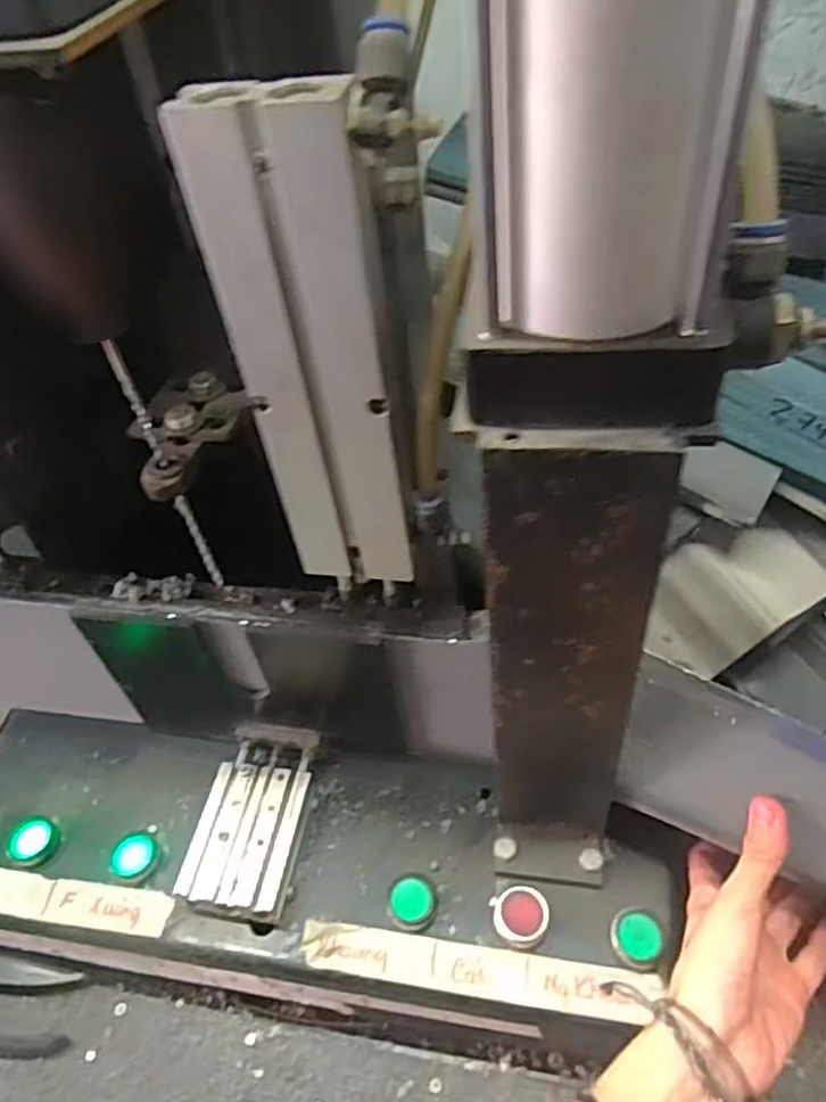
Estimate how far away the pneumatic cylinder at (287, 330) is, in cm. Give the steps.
Edges: (248, 83), (345, 580)
Real size: about 19.6 cm
Apparent size = sqrt((345 - 248)^2 + (580 - 83)^2) = 506 px
Focal length: about 740 px
Distance from the camera = focal length * real size / apparent size = 740 * 19.6 / 506 = 28.7 cm
